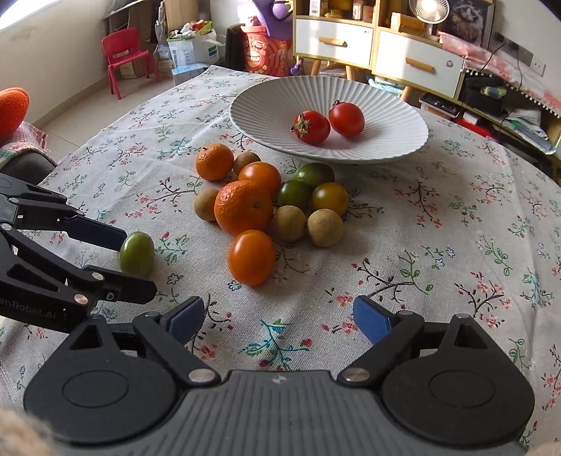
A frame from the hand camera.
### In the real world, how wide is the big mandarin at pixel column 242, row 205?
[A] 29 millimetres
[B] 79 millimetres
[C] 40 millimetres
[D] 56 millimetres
C

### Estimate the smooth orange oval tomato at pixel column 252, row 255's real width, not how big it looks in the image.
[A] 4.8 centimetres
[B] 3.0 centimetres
B

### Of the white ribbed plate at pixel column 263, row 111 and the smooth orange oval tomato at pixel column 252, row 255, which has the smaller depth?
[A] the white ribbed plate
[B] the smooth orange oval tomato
B

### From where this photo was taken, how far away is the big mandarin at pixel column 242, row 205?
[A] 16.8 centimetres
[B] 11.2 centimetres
A

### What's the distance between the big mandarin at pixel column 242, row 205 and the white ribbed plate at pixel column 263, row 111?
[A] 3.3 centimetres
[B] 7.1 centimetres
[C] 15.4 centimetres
C

